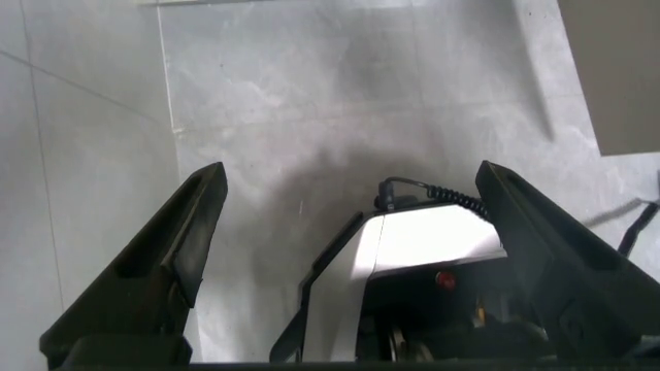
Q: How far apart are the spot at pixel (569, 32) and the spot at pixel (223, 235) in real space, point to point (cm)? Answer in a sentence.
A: It's about 86.4 cm.
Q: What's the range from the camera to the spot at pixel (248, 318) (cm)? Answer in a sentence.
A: I'd estimate 77.2 cm.
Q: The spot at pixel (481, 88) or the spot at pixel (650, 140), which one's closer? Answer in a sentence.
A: The spot at pixel (650, 140) is nearer the lens.
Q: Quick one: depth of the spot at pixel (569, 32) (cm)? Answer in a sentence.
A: The spot at pixel (569, 32) sits about 69.6 cm away.
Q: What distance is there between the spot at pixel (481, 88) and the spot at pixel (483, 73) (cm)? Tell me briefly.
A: 3.6 cm or so.
